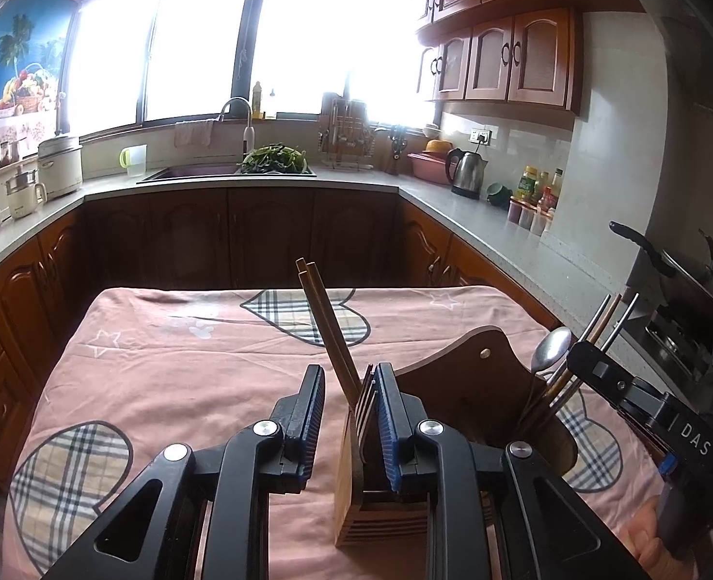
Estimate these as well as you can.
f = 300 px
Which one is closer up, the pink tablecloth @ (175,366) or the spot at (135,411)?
spot at (135,411)
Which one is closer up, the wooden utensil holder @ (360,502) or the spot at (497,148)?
wooden utensil holder @ (360,502)
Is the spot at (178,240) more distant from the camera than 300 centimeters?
No.
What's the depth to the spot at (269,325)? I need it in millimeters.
413
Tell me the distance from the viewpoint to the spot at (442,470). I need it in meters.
0.062
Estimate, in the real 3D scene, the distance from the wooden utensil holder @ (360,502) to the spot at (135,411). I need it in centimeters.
27.4
